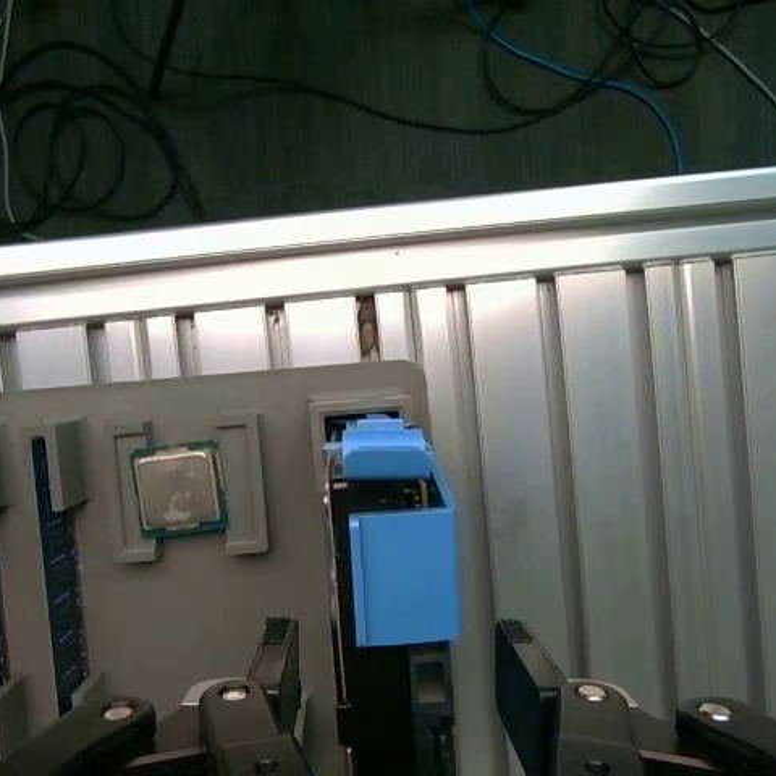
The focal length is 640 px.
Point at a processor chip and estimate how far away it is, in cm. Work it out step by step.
Pixel: (177, 477)
Endpoints: (173, 447), (185, 532)
Span in pixels = √((185 - 173)² + (532 - 447)²) = 86 px
Physical span ≈ 3.6 cm
Distance from the camera = focal length · physical span / span in pixels = 640 · 3.6 / 86 = 26.8 cm
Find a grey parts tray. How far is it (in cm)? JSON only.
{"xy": [173, 607], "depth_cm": 27.7}
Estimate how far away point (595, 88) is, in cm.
110.0
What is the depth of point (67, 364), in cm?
28.1
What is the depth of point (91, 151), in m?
1.110
